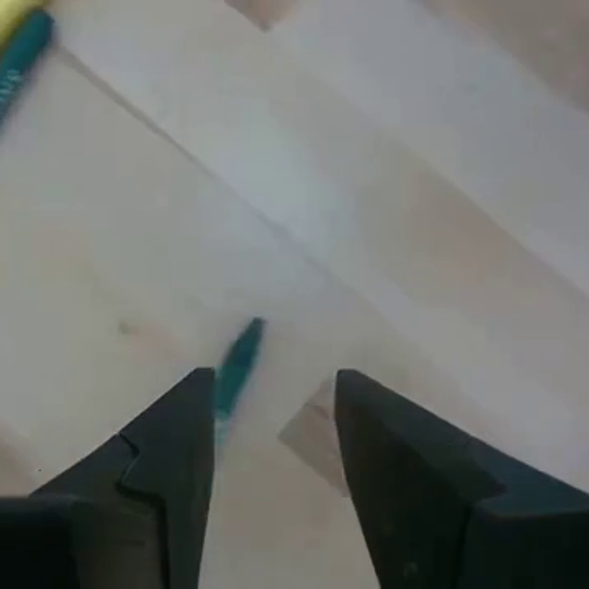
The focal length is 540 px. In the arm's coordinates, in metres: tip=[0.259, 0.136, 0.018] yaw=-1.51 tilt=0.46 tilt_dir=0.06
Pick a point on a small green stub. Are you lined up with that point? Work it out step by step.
Small green stub: pixel (238, 364)
Where the gripper would land: (266, 381)
Error right in the image ≈ -0.009 m
Error up in the image ≈ 0.005 m
Image right, in the arm's axes = (cos(yaw), sin(yaw)) = (cos(-1.51), sin(-1.51)) = (0.061, -0.998)
Image up, in the arm's axes = (-sin(yaw), cos(yaw)) = (0.998, 0.061)
Move = error right · image right + error up · image up = -0.009 · (0.061, -0.998) + 0.005 · (0.998, 0.061) = (0.004, 0.009) m
Target = tip + move = (0.259, 0.136) + (0.004, 0.009) = (0.263, 0.145) m
Distance to move = √(0.004² + 0.009²) = 0.010 m
Lined up (within 0.02 m)? 0.010 < 0.02, so yes
